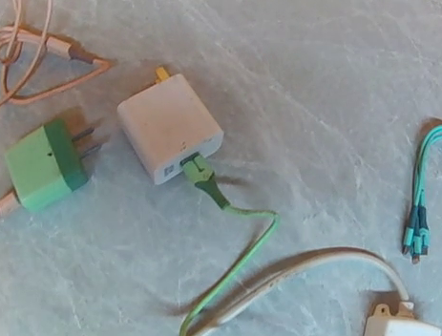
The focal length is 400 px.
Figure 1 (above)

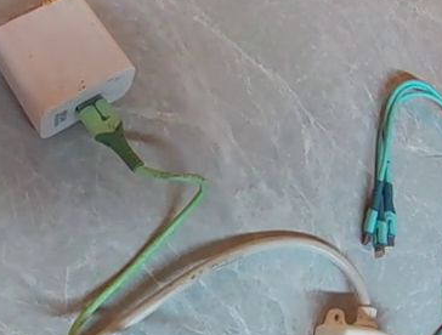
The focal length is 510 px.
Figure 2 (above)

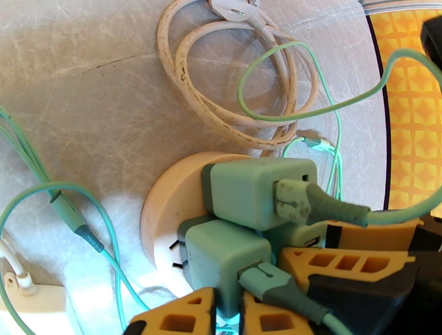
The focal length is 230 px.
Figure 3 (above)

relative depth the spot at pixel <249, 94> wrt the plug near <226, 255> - 9 cm
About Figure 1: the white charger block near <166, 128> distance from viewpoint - 24 cm
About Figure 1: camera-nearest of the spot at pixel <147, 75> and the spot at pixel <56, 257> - The spot at pixel <56, 257>
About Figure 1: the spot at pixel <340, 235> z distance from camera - 27 cm
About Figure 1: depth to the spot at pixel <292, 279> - 26 cm
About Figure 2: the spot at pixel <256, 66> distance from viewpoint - 29 cm
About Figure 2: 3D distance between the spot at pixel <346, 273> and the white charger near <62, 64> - 19 cm
